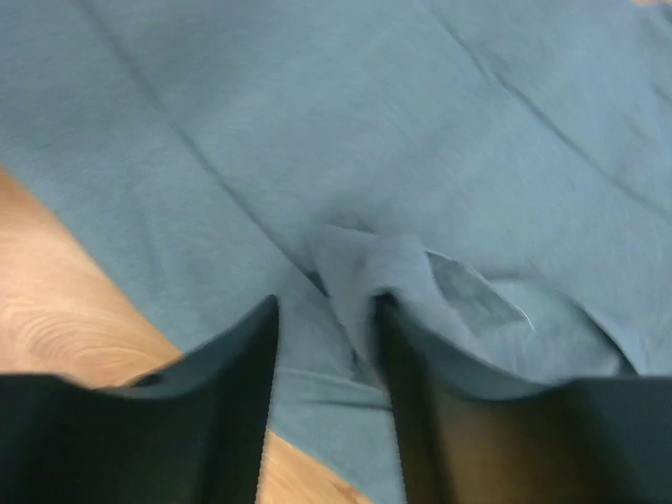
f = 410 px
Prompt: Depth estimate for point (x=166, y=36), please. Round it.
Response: It's 22 centimeters away.

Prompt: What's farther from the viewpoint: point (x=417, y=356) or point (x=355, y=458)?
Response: Farther: point (x=355, y=458)

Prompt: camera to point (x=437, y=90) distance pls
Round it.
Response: Maybe 27 centimeters.

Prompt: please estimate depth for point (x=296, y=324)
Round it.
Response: Looks like 23 centimeters.

